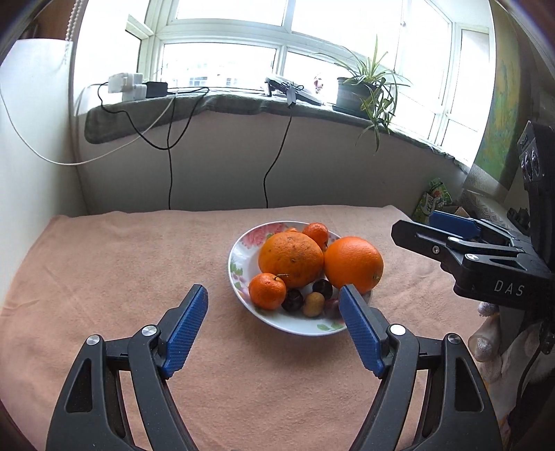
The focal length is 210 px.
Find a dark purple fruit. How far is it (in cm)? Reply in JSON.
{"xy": [293, 303], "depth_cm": 21.4}
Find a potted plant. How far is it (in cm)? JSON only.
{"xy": [368, 93], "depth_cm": 41.4}
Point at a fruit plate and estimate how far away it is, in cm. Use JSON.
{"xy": [243, 268], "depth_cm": 24.2}
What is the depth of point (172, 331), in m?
0.071
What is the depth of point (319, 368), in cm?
17.3
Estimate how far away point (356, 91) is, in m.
0.462
